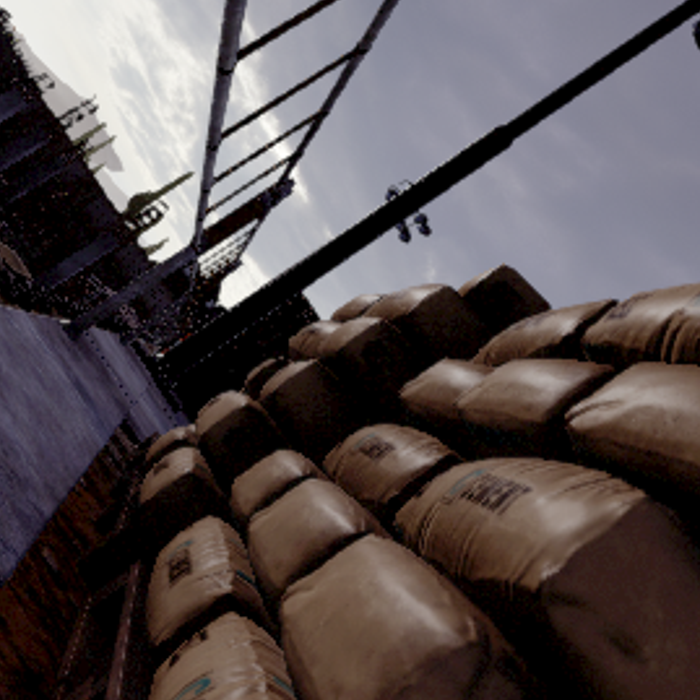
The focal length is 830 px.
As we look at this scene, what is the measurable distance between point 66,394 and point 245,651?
2101mm

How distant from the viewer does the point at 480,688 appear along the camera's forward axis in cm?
74

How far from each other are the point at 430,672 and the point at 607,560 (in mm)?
178

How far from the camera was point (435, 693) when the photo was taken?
73 cm

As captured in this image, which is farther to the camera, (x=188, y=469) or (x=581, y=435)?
(x=188, y=469)

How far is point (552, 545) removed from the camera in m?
0.80

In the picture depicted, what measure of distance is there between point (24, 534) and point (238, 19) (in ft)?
3.29

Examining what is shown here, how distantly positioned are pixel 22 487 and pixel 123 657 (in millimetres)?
554

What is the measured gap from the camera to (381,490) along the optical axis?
56.7 inches

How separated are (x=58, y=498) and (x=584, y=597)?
1.49m

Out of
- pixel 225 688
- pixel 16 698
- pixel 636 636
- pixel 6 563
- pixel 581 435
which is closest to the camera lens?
pixel 636 636

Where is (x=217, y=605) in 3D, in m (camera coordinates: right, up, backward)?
(-0.21, -0.37, -1.34)

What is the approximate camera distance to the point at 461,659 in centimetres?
74

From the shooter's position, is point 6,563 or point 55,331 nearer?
point 6,563

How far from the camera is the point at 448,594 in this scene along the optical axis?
834mm

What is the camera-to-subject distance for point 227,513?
6.91ft

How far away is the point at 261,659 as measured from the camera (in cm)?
106

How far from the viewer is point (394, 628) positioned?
2.61 ft

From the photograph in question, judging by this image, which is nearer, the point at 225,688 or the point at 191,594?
the point at 225,688

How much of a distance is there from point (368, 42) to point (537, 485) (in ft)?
5.08

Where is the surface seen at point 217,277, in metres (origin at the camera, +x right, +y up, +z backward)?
(-1.29, 0.73, -7.85)

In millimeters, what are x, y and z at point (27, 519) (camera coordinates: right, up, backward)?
(-627, -312, -1631)

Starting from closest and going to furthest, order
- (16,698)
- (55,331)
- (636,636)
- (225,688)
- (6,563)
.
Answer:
(636,636) < (225,688) < (16,698) < (6,563) < (55,331)
